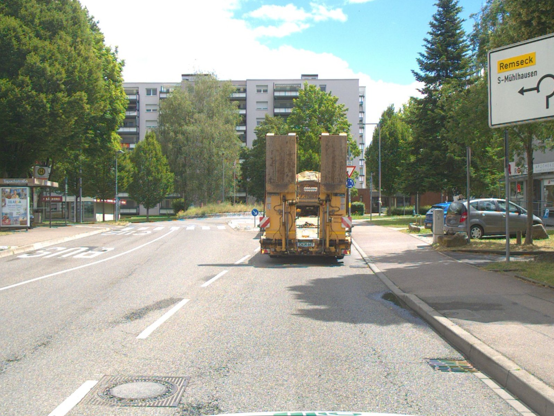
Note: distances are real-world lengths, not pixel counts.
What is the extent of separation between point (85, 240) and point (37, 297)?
15439 mm

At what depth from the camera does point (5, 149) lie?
30.8 meters

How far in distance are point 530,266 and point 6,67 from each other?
1037 inches

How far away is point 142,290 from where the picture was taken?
10336 millimetres

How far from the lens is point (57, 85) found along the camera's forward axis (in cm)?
2835

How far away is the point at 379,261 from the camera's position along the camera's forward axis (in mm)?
15978

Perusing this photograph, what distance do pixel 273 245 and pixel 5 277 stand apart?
21.8 ft

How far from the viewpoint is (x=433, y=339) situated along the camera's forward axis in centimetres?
684

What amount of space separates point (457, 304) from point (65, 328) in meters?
5.53

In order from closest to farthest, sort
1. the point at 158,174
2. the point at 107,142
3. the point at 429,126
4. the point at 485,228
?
the point at 485,228 → the point at 107,142 → the point at 429,126 → the point at 158,174

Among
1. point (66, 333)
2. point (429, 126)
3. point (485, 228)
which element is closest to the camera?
point (66, 333)

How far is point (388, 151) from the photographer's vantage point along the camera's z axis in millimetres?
52334

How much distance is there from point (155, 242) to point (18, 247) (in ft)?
19.8

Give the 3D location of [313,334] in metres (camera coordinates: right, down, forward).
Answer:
(0.46, 1.48, 6.89)

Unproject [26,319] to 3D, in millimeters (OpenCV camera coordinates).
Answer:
(-3371, 1425, 7614)

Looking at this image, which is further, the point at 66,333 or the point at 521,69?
the point at 521,69

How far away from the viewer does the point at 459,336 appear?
21.8 ft

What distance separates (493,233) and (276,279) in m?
13.0

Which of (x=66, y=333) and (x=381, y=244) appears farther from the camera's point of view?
(x=381, y=244)

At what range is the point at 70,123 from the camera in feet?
94.6

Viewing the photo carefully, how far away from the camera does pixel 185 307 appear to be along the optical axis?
28.5 feet

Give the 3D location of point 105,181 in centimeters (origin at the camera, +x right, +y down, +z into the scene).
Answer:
(-1384, -202, 4530)
